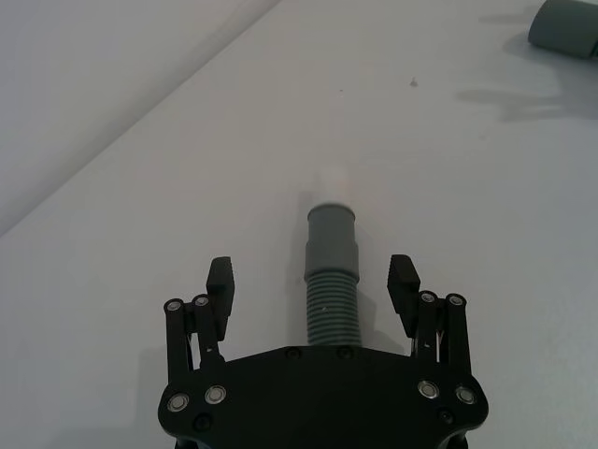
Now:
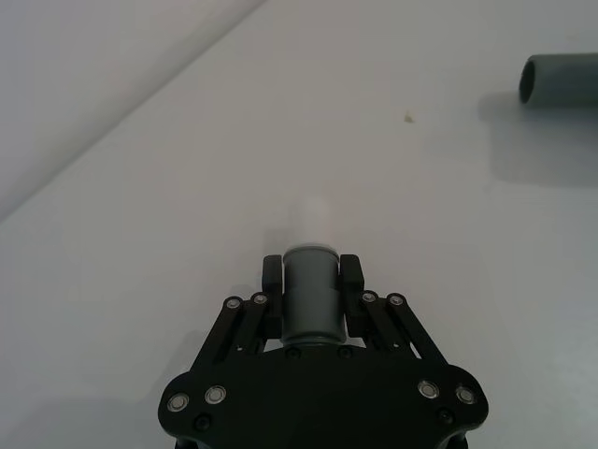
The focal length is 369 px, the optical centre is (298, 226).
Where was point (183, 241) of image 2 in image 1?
[220, 180]
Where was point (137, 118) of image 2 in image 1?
[178, 90]
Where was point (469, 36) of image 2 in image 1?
[468, 13]
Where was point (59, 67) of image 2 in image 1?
[113, 50]
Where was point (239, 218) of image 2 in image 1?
[267, 162]
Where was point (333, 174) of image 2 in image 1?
[346, 126]
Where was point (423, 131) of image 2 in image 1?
[425, 90]
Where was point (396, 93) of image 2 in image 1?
[401, 61]
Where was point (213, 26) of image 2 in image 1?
[240, 17]
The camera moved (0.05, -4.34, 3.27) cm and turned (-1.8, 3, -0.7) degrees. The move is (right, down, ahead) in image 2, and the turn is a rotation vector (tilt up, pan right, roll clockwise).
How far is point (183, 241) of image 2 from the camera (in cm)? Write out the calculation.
In image 1: (220, 180)
Lens distortion: small
Without the rotation = (220, 180) rotated by (1.8, -3, 0.7) degrees = (200, 166)
Parallax in y = 166 - 241 = -75 px
Pixels from centre = 166 - 226 = -60 px
Depth = (focal length * move down - pixels from centre * move ahead) / parallax = (369 * (-4.34) - (-60) * 3.27) / (-75) = (-1601.46 - (-196.2)) / (-75) = -1405.26 / (-75) = 18.7 cm
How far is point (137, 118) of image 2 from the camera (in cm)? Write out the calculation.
In image 1: (178, 90)
Lens distortion: small
Without the rotation = (178, 90) rotated by (1.8, -3, 0.7) degrees = (156, 72)
Parallax in y = 72 - 118 = -46 px
Pixels from centre = 72 - 226 = -154 px
Depth = (focal length * move down - pixels from centre * move ahead) / parallax = (369 * (-4.34) - (-154) * 3.27) / (-46) = (-1601.46 - (-503.58)) / (-46) = -1097.88 / (-46) = 23.9 cm
